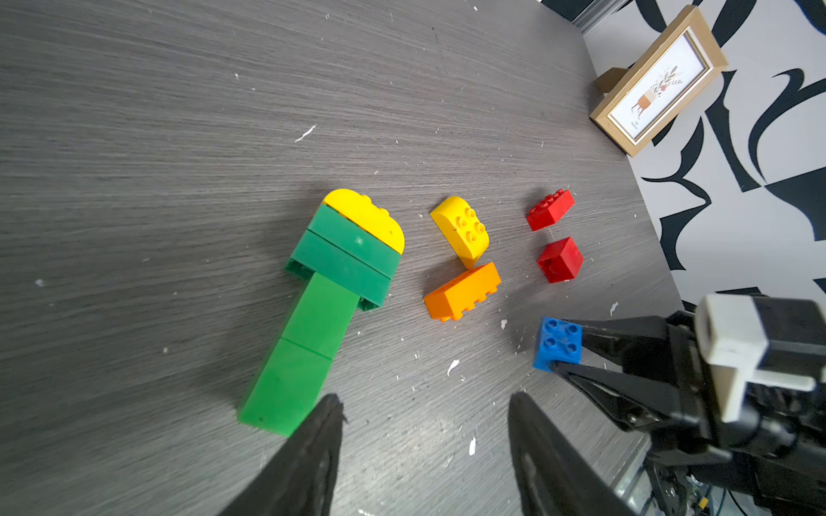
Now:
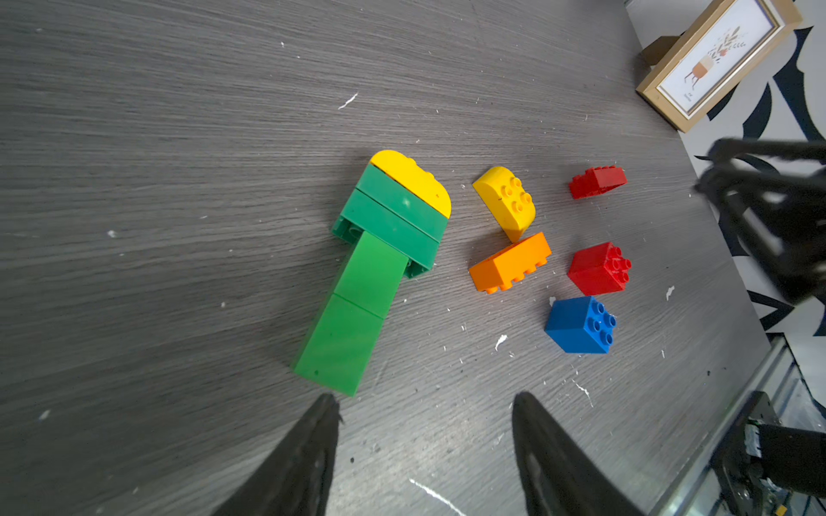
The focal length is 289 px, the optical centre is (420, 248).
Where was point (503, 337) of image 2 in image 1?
[456, 362]
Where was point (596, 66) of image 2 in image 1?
[553, 93]
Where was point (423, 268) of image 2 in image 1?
[375, 305]
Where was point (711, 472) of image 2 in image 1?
[644, 473]
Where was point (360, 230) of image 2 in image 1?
[311, 270]
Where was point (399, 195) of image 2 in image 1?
[351, 234]
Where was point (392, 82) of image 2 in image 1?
[352, 113]
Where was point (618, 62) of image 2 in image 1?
[574, 90]
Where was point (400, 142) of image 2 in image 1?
[358, 174]
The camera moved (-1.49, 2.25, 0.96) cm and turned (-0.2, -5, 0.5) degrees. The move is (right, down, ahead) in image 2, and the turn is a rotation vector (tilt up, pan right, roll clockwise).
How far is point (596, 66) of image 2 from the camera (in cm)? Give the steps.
In image 1: (553, 93)
Lens distortion: small, but non-square pixels can throw off triangulation
Depth ~ 46.8 cm
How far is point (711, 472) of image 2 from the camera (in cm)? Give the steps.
In image 1: (644, 473)
Lens distortion: small, but non-square pixels can throw off triangulation
Depth ~ 31.6 cm
